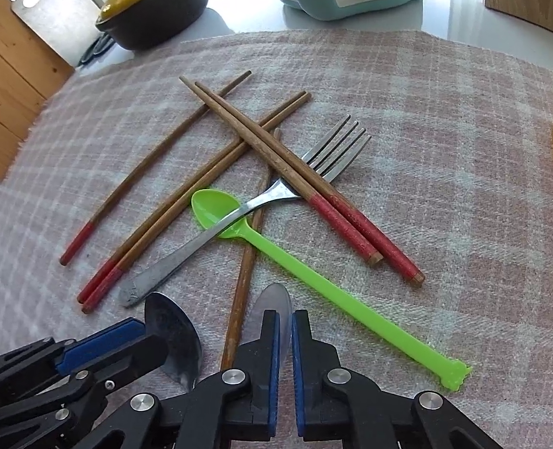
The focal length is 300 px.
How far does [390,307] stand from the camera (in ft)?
0.41

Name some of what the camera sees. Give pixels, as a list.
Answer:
- clear spoon [275, 307]

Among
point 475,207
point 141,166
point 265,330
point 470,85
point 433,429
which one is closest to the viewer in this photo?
point 433,429

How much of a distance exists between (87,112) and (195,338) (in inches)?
12.82

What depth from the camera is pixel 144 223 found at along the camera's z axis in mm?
182

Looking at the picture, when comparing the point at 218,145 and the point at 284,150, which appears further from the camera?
the point at 218,145

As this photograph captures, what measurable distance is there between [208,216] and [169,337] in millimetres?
72

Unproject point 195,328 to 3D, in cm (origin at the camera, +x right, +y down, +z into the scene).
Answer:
(-4.4, 5.6, 14.9)

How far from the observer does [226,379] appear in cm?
7.5

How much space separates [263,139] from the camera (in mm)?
173

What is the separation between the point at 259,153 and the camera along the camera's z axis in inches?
6.77

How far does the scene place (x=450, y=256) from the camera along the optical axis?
0.413 feet

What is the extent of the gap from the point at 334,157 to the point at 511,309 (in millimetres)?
126

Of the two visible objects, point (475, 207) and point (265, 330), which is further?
point (475, 207)

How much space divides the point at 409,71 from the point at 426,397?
0.21 metres

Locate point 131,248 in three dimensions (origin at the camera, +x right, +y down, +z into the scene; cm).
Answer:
(-9.5, 1.5, 17.7)

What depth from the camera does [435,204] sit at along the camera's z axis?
13.9 centimetres

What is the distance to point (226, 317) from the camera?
0.484 ft
